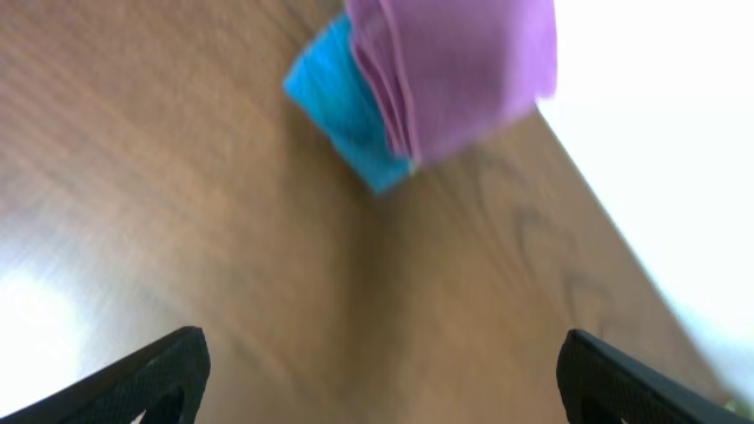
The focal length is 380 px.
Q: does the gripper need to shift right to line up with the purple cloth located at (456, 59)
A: Yes
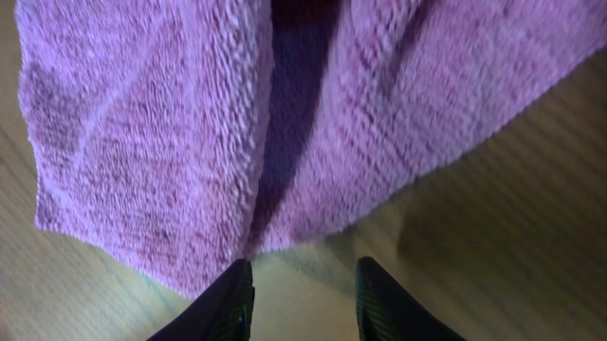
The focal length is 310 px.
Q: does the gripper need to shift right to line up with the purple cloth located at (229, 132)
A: No
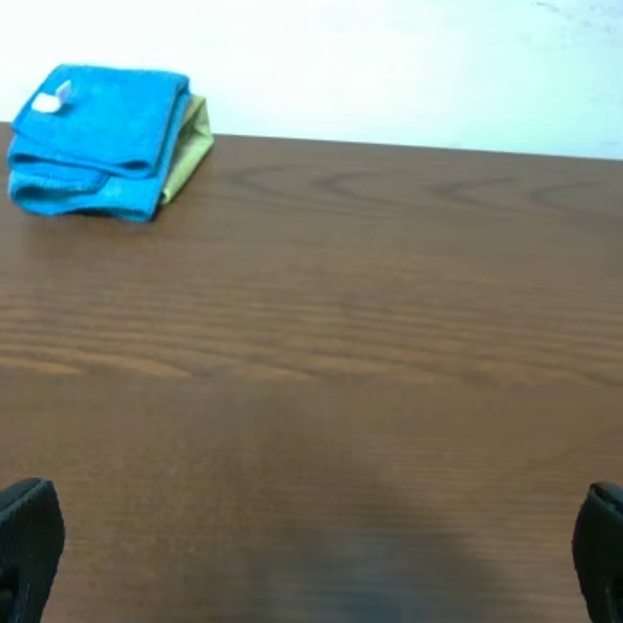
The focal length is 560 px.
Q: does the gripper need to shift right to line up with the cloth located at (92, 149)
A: No
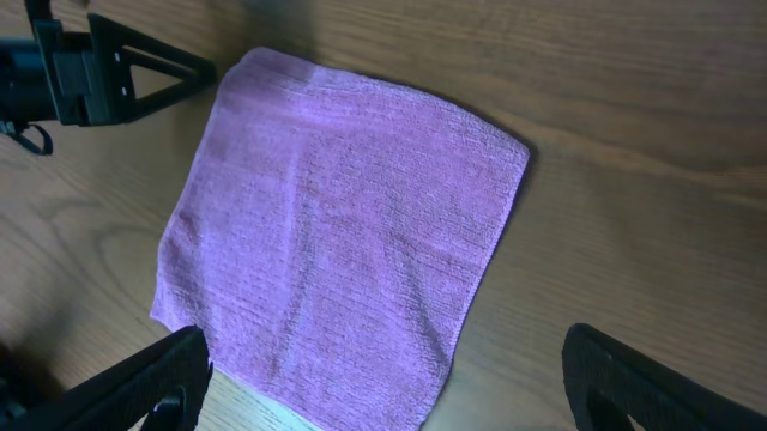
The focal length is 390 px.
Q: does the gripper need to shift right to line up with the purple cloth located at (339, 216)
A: No
